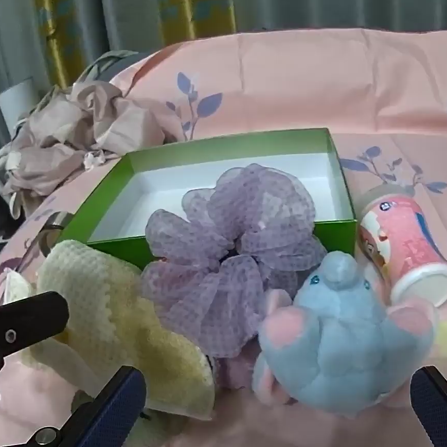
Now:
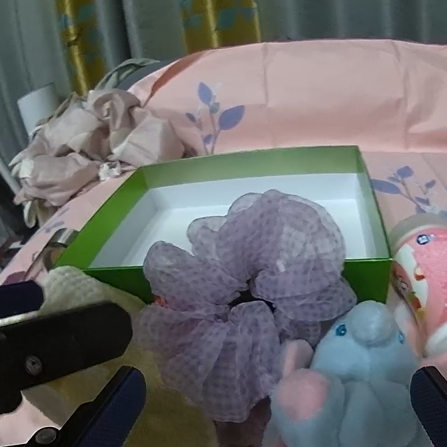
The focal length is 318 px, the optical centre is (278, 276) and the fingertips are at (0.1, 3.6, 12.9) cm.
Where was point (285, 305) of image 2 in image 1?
[267, 256]
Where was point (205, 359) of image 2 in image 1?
[202, 303]
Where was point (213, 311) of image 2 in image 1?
[206, 265]
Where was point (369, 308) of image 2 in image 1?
[336, 256]
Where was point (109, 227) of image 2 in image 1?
[102, 208]
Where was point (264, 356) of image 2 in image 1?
[251, 299]
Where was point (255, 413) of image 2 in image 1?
[246, 351]
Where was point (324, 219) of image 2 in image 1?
[297, 187]
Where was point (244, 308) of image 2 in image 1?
[232, 261]
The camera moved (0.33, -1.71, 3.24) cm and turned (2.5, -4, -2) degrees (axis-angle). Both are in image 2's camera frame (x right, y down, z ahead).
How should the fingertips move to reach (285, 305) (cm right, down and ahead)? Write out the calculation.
Same point in image 1: (267, 256)
Lens distortion: small
With the camera's turn undone = (267, 256) rotated by (-2.5, 4, 2) degrees = (290, 270)
Parallax in y = 270 − 305 = -35 px
Pixels from centre = 270 − 276 = -6 px
Depth = (focal length × move down − pixels from centre × move ahead) / parallax = (318 × (-1.71) − (-6) × 3.24) / (-35) = (-543.78 − (-19.44)) / (-35) = -524.34 / (-35) = 15.0 cm
Right of the camera = (x − centre x) × depth / focal length = (285 − 278) × 15.0 / 318 = 0.3 cm
Down from the camera = (y − centre y) × depth / focal length = (305 − 276) × 15.0 / 318 = 1.4 cm
Offset = (right, down, depth) − fingertips = (0.3, 1.4, 15.0) − (0.1, 3.6, 12.9) = (0.2, -2.2, 2.1) cm
Is that point where the fingertips would close? no
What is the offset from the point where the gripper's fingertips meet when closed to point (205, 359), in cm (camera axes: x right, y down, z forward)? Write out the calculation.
Same point in image 1: (202, 303)
Lens distortion: small
With the camera's turn undone = (202, 303) rotated by (-2.5, 4, 2) degrees = (224, 314)
Parallax in y = 314 − 359 = -45 px
Pixels from centre = 314 − 276 = 38 px
Depth = (focal length × move down − pixels from centre × move ahead) / parallax = (318 × (-1.71) − 38 × 3.24) / (-45) = (-543.78 − 123.12) / (-45) = -666.9 / (-45) = 14.8 cm
Right of the camera ≈ -3.5 cm
Down from the camera ≈ 4.0 cm
Offset = (right, down, depth) − fingertips = (-3.5, 4.0, 14.8) − (0.1, 3.6, 12.9) = (-3.6, 0.4, 1.9) cm
Is that point where the fingertips would close? no
